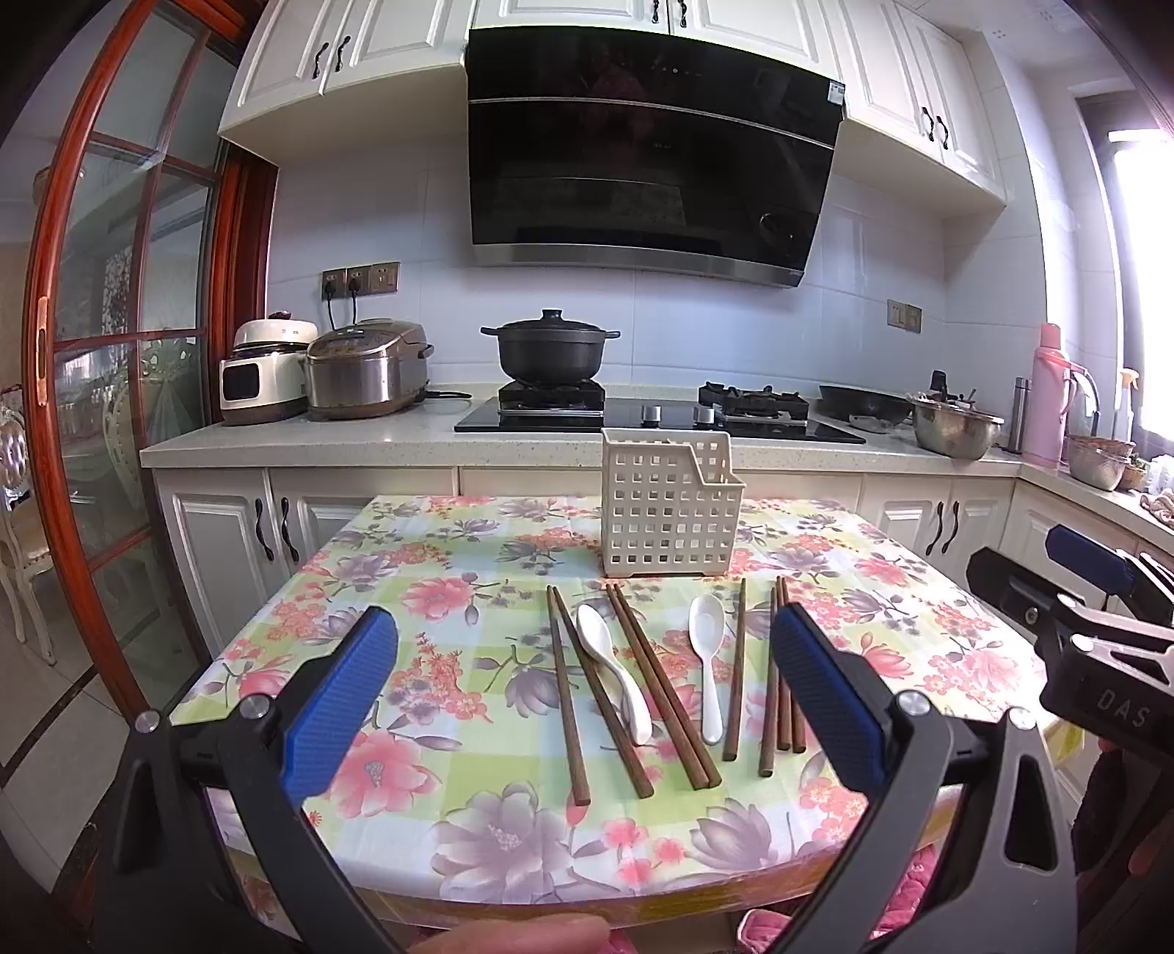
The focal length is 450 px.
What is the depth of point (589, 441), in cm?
69.2
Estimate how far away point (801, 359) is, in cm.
126.5
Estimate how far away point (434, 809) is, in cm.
20.2
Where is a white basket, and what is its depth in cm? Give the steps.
Position in the image: (670, 485)
Edges: (603, 502), (740, 504)
Size in pixels = √((740 - 603)² + (504 - 502)²) = 137 px
True size ≈ 14.6 cm
Depth = focal length × true size / size in pixels = 450 × 14.6 / 137 = 48.0 cm
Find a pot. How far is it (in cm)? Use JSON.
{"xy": [548, 349], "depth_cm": 86.4}
